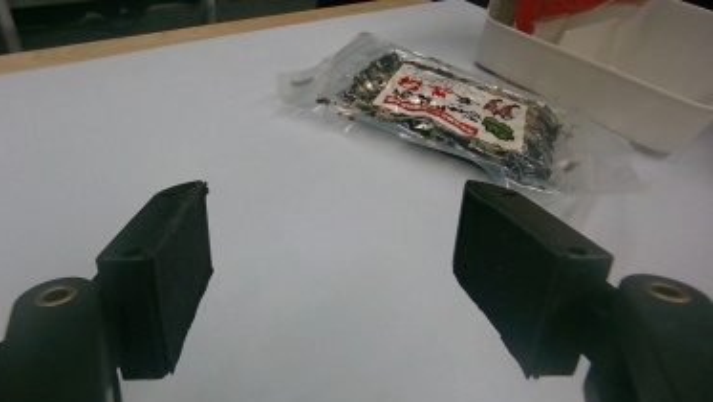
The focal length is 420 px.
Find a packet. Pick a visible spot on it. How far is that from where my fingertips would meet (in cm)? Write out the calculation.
Where the fingertips would meet: at (325, 212), depth: about 10.8 cm
Packet: at (383, 85), depth: about 35.8 cm
Forward = object depth - fingertip depth = 35.8 - 10.8 = 25.0 cm
Right of the fingertips: about 6.1 cm
Down from the fingertips: about -12.1 cm
Straight-line distance = sqrt(forward^2 + right^2 + down^2) = sqrt(25.0^2 + 6.1^2 + (-12.1)^2) = 28.4 cm
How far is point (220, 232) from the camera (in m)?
0.232
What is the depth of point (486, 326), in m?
0.214
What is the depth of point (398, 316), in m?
0.210
